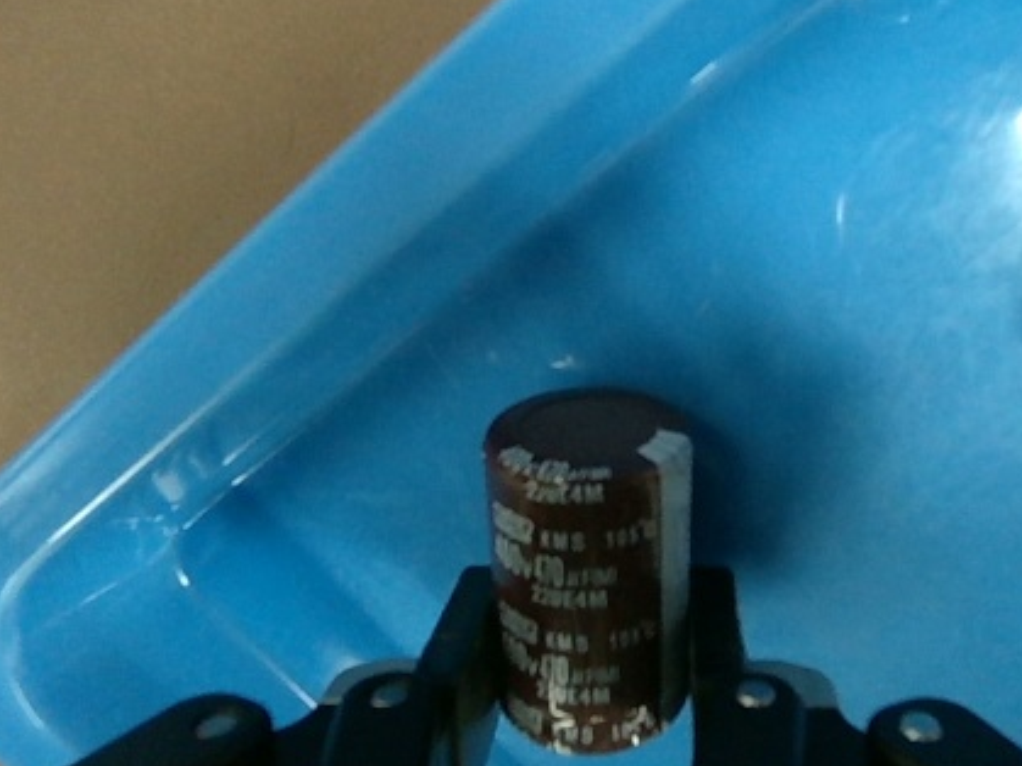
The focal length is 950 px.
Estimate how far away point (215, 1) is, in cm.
13.8
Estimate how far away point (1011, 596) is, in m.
0.154
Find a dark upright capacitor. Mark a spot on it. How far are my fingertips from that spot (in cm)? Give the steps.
Where the fingertips would meet: pixel (594, 656), depth ≈ 16.4 cm
Dark upright capacitor: pixel (579, 567), depth ≈ 12.7 cm
Ahead = object depth - fingertip depth = 12.7 - 16.4 = -3.7 cm
Right of the fingertips ≈ 0.0 cm
Down from the fingertips ≈ -2.6 cm
Total distance = √(ahead² + right² + down²) = √((-3.7)² + 0.0² + (-2.6)²) = 4.5 cm
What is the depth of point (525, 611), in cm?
13.2
